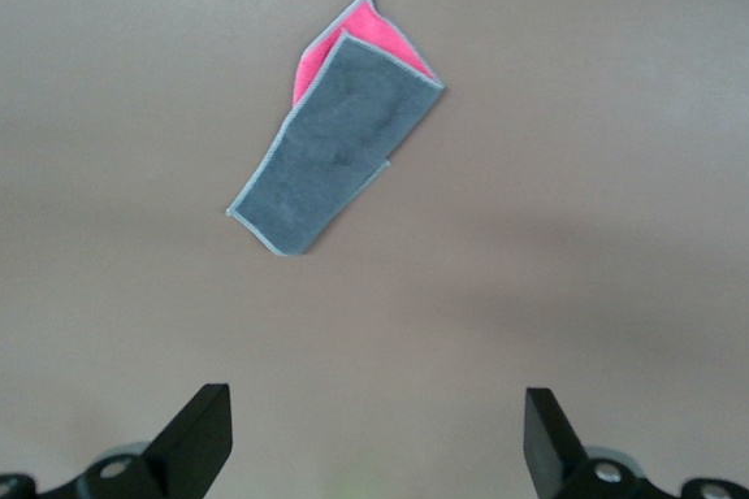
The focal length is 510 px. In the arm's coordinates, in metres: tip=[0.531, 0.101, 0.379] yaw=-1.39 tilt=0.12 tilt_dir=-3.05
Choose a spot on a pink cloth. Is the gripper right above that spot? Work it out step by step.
Pink cloth: at (362, 18)
Where the gripper would land: (405, 189)
Offset right in the image ≈ -0.039 m
Offset up in the image ≈ 0.169 m
Image right, in the arm's axes = (cos(yaw), sin(yaw)) = (cos(-1.39), sin(-1.39)) = (0.180, -0.984)
Image up, in the arm's axes = (-sin(yaw), cos(yaw)) = (0.984, 0.180)
Move = offset right · image right + offset up · image up = -0.039 · (0.180, -0.984) + 0.169 · (0.984, 0.180) = (0.159, 0.069) m
Goal = tip + move = (0.531, 0.101) + (0.159, 0.069) = (0.690, 0.170) m
Length of the move = √(0.159² + 0.069²) = 0.173 m
Lined up (within 0.02 m)? 0.173 ≥ 0.02, so no
